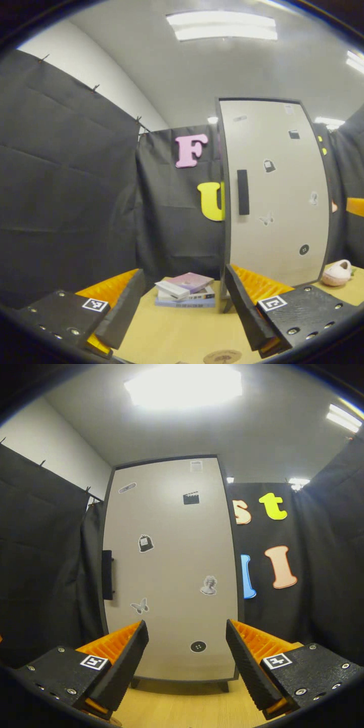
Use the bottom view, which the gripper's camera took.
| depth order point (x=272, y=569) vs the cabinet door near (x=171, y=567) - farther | point (x=272, y=569) |
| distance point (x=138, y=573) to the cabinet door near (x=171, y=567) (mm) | 89 |
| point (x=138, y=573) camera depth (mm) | 403 |
